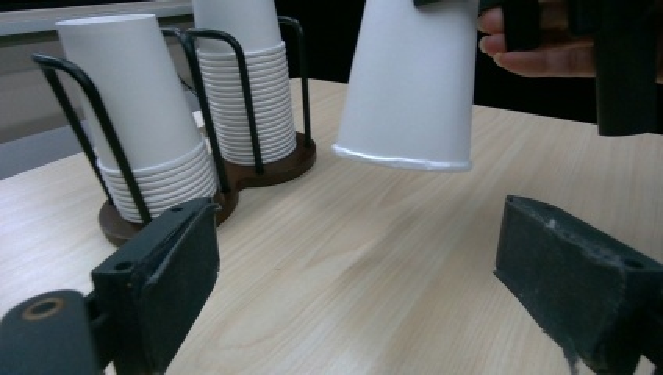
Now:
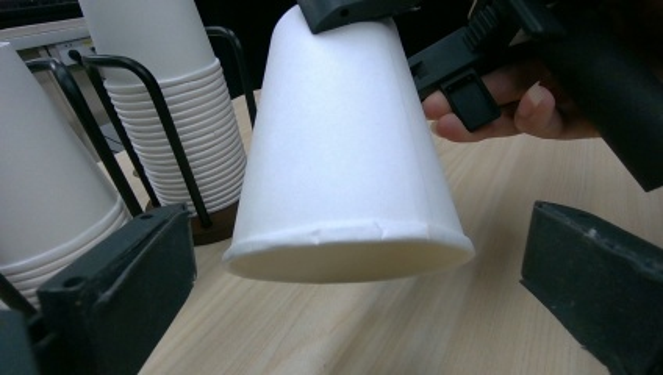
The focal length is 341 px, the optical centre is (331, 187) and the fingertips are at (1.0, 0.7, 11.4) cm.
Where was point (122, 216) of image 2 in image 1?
[205, 151]
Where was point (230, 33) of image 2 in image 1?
[295, 22]
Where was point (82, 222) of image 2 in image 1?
[179, 150]
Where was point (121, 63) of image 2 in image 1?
[217, 35]
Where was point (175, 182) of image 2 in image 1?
[242, 135]
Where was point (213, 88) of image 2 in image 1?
[278, 63]
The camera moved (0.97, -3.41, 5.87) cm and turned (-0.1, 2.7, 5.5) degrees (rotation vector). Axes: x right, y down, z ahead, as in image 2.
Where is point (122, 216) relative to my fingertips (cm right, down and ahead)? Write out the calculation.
Same point in image 1: (205, 151)
Lens distortion: small
Without the rotation = (205, 151) rotated by (0.1, -2.7, -5.5) degrees = (183, 163)
Shift in x = 183 - 122 = 61 px
Pixels from centre = 183 - 331 = -148 px
Depth = (focal length × move right - pixels from centre × move ahead) / shift = (341 × 0.97 - (-148) × 5.87) / 61 = (330.77 - (-868.76)) / 61 = 1199.53 / 61 = 19.7 cm
Right of the camera = (x - centre x) × depth / focal length = (122 - 331) × 19.7 / 341 = -12.1 cm
Down from the camera = (y - centre y) × depth / focal length = (216 - 187) × 19.7 / 341 = 1.7 cm
From the fingertips = (right, down, depth) - fingertips = (-12.1, 1.7, 19.7) - (1.0, 0.7, 11.4) = (-13.1, 1.0, 8.3) cm
Between the fingers? no
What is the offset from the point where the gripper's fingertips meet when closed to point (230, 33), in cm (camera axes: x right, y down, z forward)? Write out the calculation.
Same point in image 1: (295, 22)
Lens distortion: small
Without the rotation = (295, 22) rotated by (0.1, -2.7, -5.5) degrees = (263, 25)
Shift in x = 263 - 230 = 33 px
Pixels from centre = 263 - 331 = -68 px
Depth = (focal length × move right - pixels from centre × move ahead) / shift = (341 × 0.97 - (-68) × 5.87) / 33 = (330.77 - (-399.16)) / 33 = 729.93 / 33 = 22.1 cm
Right of the camera = (x - centre x) × depth / focal length = (230 - 331) × 22.1 / 341 = -6.5 cm
Down from the camera = (y - centre y) × depth / focal length = (33 - 187) × 22.1 / 341 = -10.0 cm
From the fingertips = (right, down, depth) - fingertips = (-6.5, -10.0, 22.1) - (1.0, 0.7, 11.4) = (-7.5, -10.7, 10.7) cm
Between the fingers? no
